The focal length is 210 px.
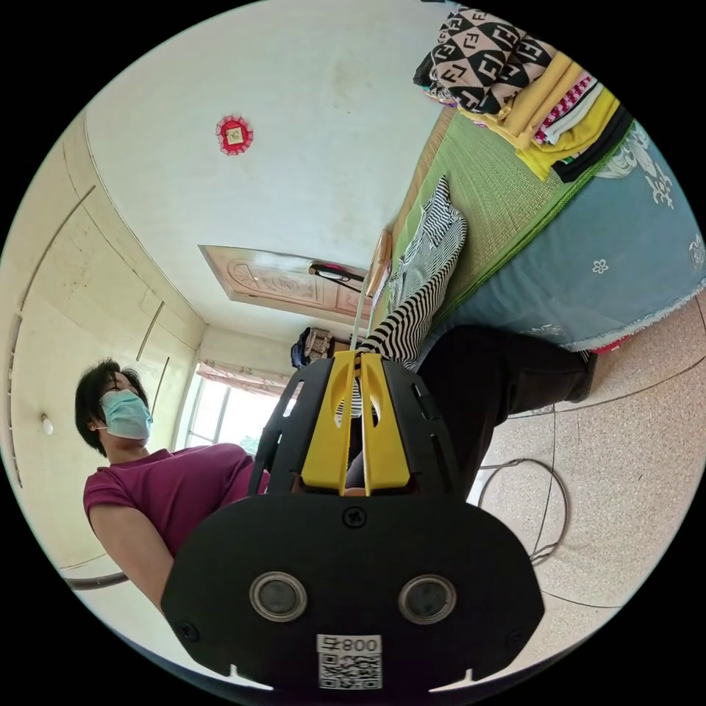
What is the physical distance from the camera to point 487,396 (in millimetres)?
266

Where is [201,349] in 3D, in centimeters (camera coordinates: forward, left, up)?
(343.1, 307.7, 15.7)

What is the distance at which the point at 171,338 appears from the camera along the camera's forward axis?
2650 millimetres

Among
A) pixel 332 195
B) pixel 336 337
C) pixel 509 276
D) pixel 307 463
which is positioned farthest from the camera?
pixel 336 337

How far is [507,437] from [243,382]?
12.532 feet

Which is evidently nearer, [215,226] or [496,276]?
[496,276]

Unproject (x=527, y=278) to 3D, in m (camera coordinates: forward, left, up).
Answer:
(0.214, -0.240, 0.110)

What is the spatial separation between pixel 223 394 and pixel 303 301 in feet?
8.614

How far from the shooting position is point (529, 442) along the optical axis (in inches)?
22.95

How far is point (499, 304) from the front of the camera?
0.285 m

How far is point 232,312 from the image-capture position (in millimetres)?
3027

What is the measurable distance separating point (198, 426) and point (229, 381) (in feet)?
4.249

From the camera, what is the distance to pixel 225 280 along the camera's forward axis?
7.493 ft

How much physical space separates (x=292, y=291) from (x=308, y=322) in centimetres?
62.5

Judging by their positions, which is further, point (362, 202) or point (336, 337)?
point (336, 337)

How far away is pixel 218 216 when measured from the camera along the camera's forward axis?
1286 mm

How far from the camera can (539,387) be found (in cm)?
31.4

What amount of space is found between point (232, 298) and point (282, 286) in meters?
0.947

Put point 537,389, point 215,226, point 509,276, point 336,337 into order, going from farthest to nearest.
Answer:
point 336,337, point 215,226, point 537,389, point 509,276

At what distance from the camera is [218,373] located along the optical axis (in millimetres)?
3382

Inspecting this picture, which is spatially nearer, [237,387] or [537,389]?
[537,389]

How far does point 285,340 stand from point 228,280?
1643 mm

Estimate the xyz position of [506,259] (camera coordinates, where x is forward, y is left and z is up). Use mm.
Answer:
(224, -213, 137)
